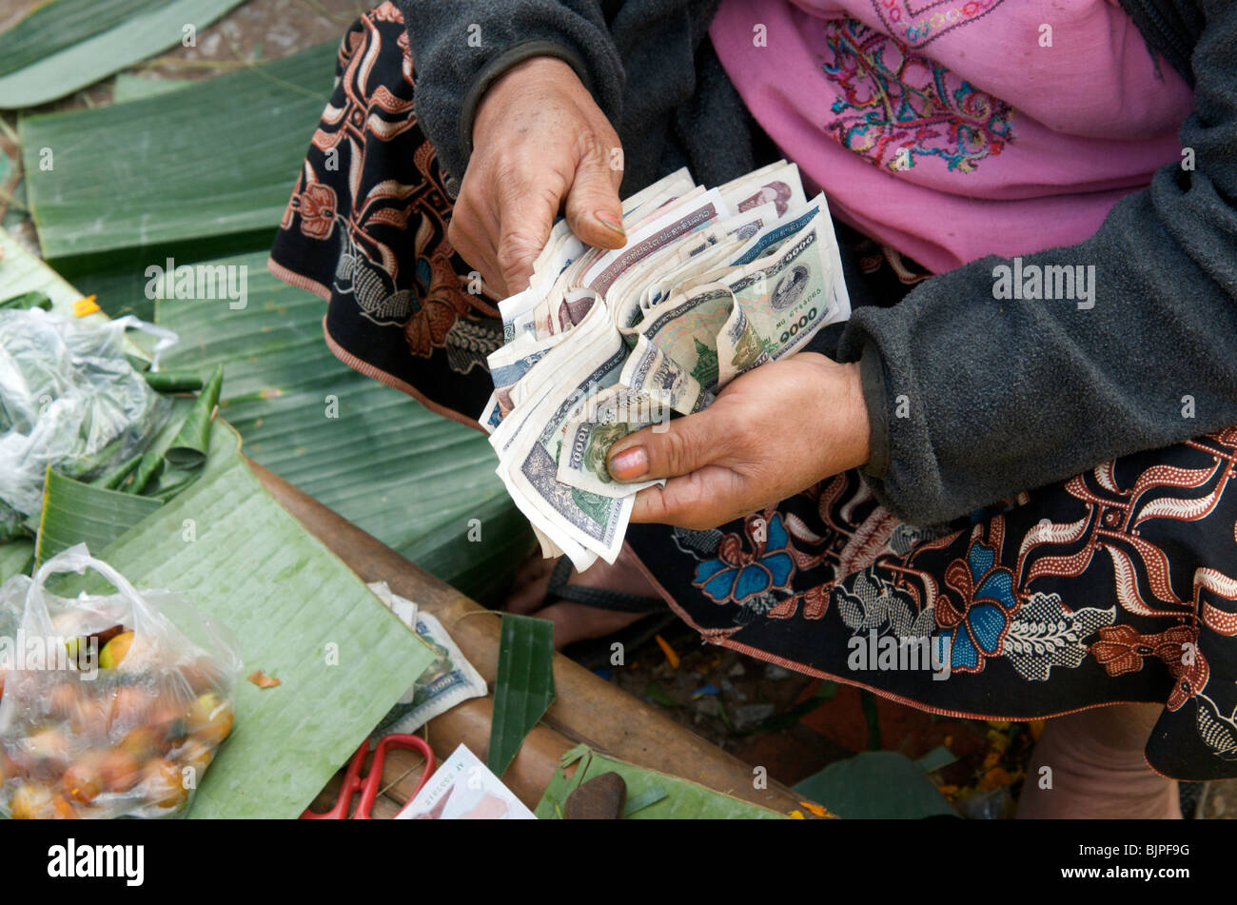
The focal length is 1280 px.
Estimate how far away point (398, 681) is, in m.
0.752
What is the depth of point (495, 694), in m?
0.776
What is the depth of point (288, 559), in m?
0.797
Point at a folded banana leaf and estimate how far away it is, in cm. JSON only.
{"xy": [272, 636], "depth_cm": 77.5}
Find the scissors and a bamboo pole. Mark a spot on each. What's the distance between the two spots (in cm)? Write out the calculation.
Scissors: pixel (372, 777), depth ~ 74.4 cm
Bamboo pole: pixel (572, 684), depth ~ 78.8 cm
Offset across the image ~ 12.3 cm
Depth offset = 78.8 - 74.4 = 4.4 cm
Distance = sqrt(offset across the image**2 + depth offset**2) = sqrt(12.3**2 + 4.4**2) = 13.1 cm
